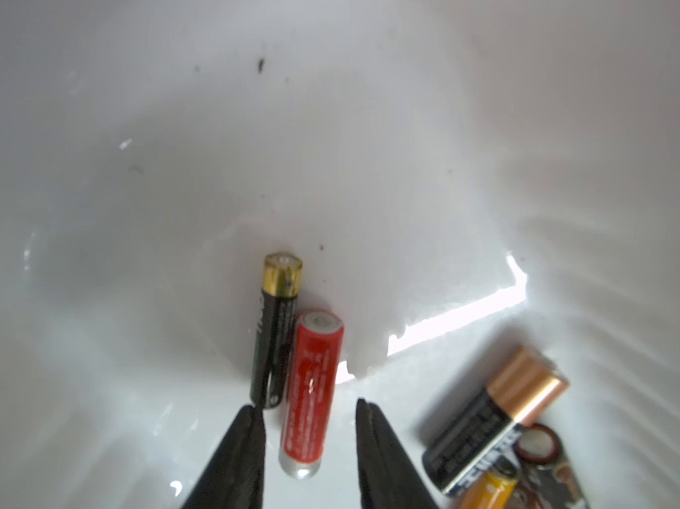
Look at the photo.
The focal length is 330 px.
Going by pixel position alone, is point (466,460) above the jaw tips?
no
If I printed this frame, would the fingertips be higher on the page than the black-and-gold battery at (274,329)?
no
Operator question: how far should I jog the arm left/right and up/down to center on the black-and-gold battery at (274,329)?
1.1cm to the left / 2.1cm up
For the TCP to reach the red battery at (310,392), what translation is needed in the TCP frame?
0.0cm to the left / 0.7cm up / 0.3cm forward
